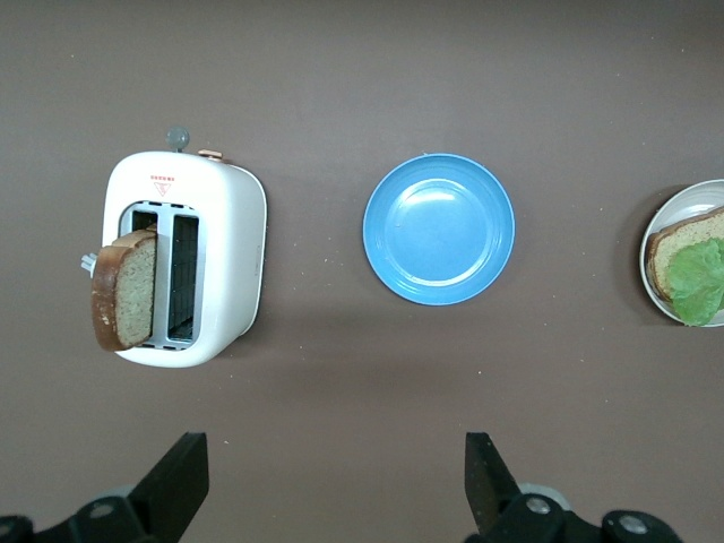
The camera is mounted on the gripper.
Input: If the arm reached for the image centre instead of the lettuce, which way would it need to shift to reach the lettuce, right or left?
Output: right
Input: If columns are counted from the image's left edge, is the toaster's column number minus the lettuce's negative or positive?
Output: negative
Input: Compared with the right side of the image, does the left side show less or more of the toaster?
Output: more
